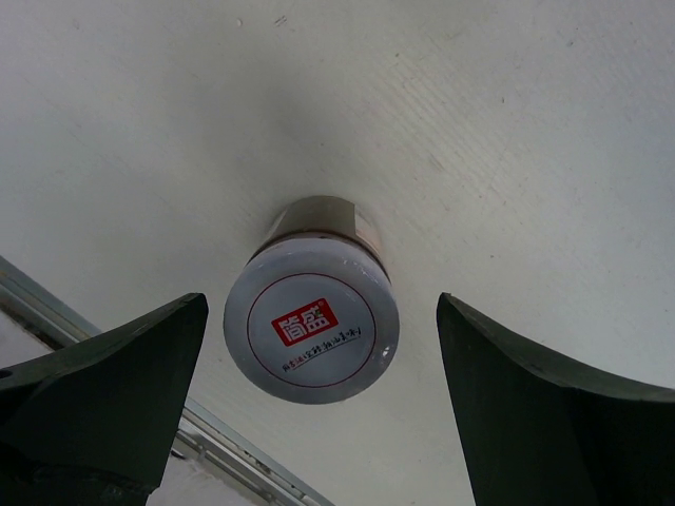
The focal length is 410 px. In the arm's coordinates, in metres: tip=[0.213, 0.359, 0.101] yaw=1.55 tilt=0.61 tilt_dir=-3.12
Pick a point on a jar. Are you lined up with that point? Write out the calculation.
Jar: at (312, 327)
Spot straight below the gripper: (320, 305)
Gap right in the image: about -0.001 m
Gap up in the image: about -0.003 m
Image right, in the arm's axes = (cos(yaw), sin(yaw)) = (cos(1.55), sin(1.55)) = (0.021, 1.000)
Image up, in the arm's axes = (-sin(yaw), cos(yaw)) = (-1.000, 0.021)
Move = gap right * image right + gap up * image up = -0.001 * (0.021, 1.000) + (-0.003) * (-1.000, 0.021) = (0.003, -0.001) m
Target = tip + move = (0.213, 0.359) + (0.003, -0.001) = (0.216, 0.358) m
Length of the move = sqrt(0.003^2 + (-0.001)^2) = 0.003 m
Lined up (within 0.02 m)? 0.003 < 0.02, so yes
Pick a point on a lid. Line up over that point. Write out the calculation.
Lid: at (319, 302)
Spot straight below the gripper: (320, 305)
Gap right in the image: about 0.001 m
Gap up in the image: about 0.007 m
Image right, in the arm's axes = (cos(yaw), sin(yaw)) = (cos(1.55), sin(1.55)) = (0.021, 1.000)
Image up, in the arm's axes = (-sin(yaw), cos(yaw)) = (-1.000, 0.021)
Move = gap right * image right + gap up * image up = 0.001 * (0.021, 1.000) + 0.007 * (-1.000, 0.021) = (-0.007, 0.001) m
Target = tip + move = (0.213, 0.359) + (-0.007, 0.001) = (0.206, 0.360) m
Length of the move = sqrt((-0.007)^2 + 0.001^2) = 0.007 m
Lined up already (within 0.02 m)? 0.007 < 0.02, so yes
